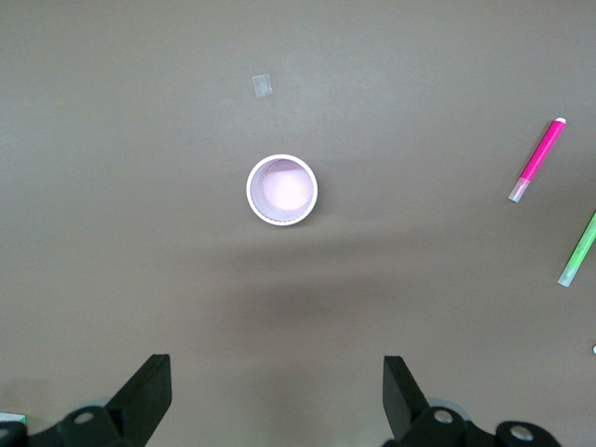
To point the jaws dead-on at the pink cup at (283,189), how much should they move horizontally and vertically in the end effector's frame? Left: 1.7 cm and up: 8.6 cm
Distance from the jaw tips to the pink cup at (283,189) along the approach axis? 39.4 cm
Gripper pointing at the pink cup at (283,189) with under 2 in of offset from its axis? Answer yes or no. No
